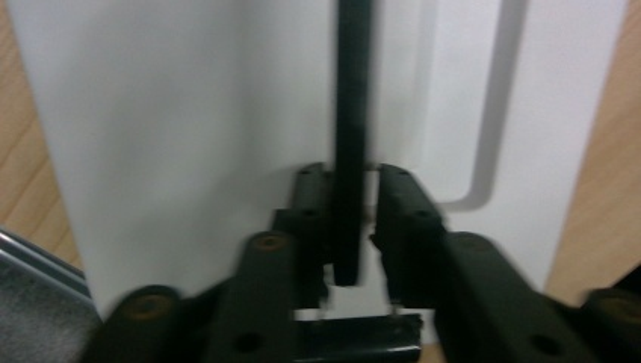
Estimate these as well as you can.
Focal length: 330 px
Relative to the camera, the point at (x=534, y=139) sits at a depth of 11.4 cm.
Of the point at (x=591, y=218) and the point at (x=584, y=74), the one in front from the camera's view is the point at (x=584, y=74).
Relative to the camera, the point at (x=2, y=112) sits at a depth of 11.7 cm.
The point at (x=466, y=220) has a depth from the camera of 12.2 cm.
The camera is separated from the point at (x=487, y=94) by 11.0 cm.
